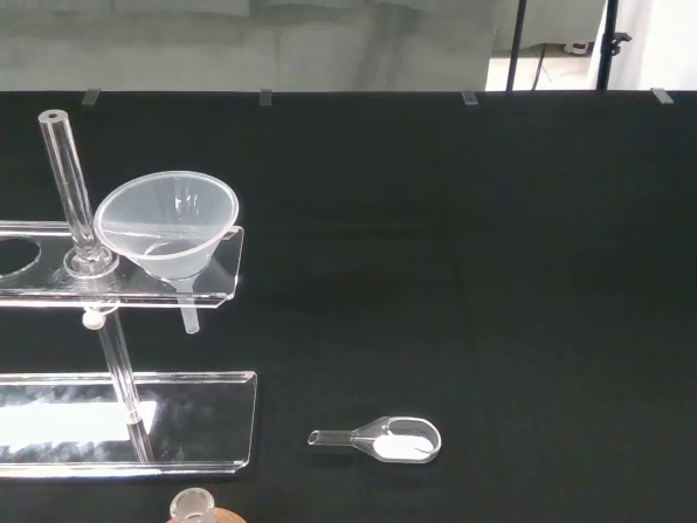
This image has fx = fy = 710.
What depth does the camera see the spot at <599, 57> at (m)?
Approximately 1.27 m
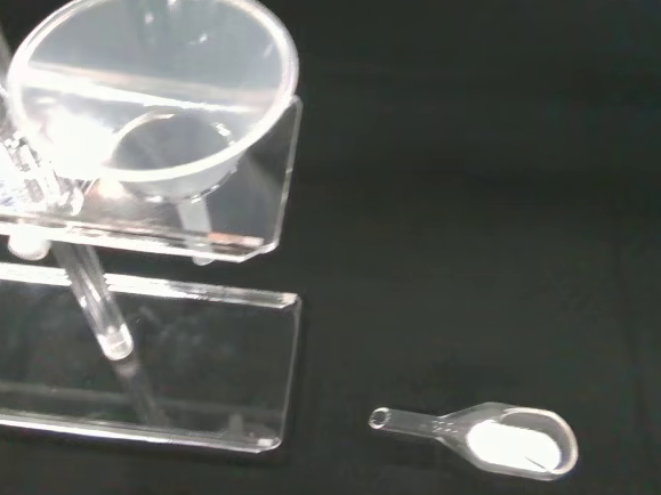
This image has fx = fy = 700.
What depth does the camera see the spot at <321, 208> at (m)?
Approximately 0.47 m
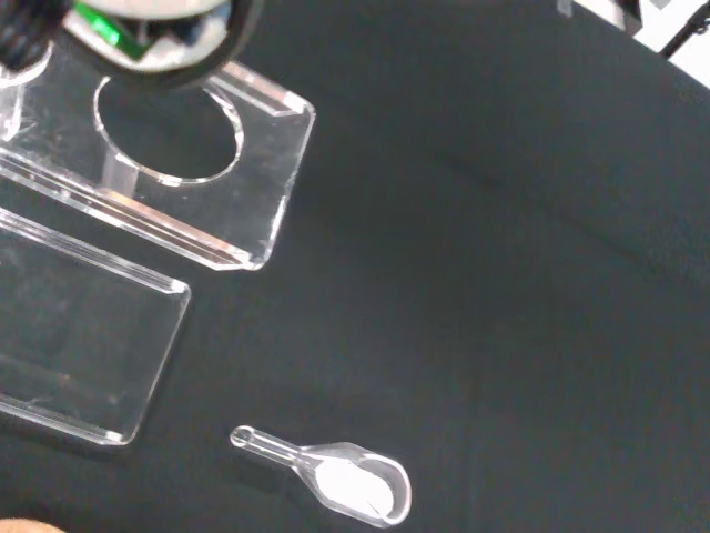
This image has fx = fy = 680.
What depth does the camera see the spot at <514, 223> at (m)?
Approximately 0.55 m
